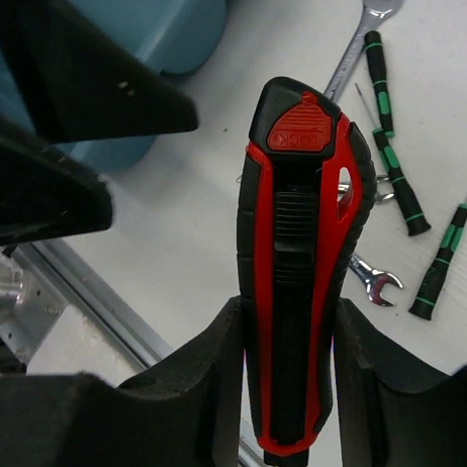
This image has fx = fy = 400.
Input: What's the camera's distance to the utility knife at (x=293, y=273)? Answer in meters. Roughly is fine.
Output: 0.12 meters
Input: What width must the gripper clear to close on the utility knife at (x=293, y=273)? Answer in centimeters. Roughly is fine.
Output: 3 centimeters
